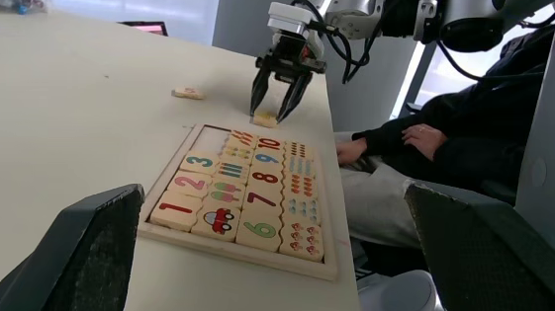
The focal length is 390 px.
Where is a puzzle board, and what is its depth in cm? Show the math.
Location: (236, 194)
Edge pixels: (160, 176), (329, 214)
Size in pixels = sqrt((329 - 160)**2 + (214 - 176)**2) = 173 px
Real size ~ 13.3 cm
Depth = focal length * real size / size in pixels = 390 * 13.3 / 173 = 30.0 cm
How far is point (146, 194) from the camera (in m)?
0.283
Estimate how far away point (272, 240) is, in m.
0.253
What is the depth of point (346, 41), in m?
0.531
